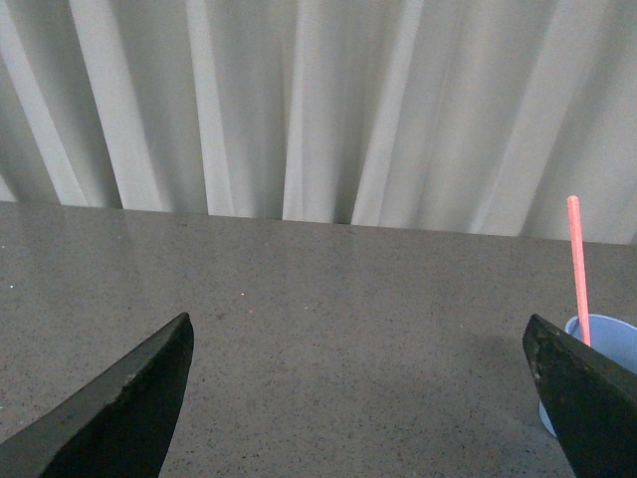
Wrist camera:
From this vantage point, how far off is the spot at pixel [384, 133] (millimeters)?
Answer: About 584 millimeters
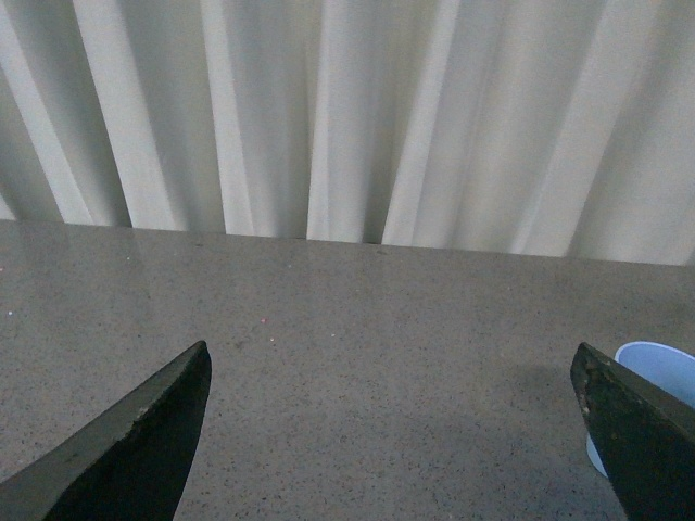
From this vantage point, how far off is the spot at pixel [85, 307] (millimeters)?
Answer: About 523 millimeters
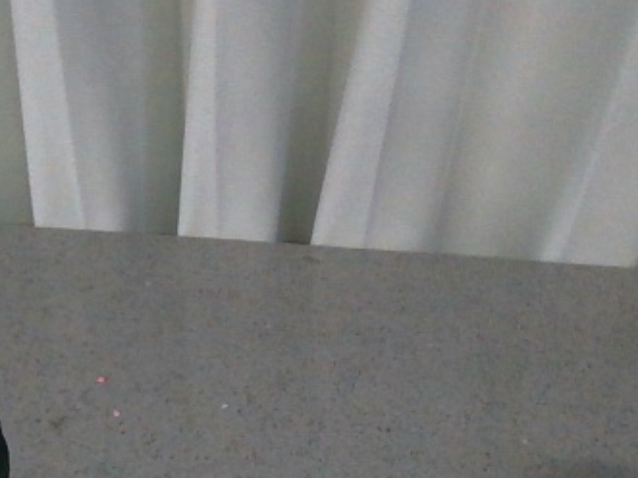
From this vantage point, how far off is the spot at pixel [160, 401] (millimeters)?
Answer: About 487 millimeters
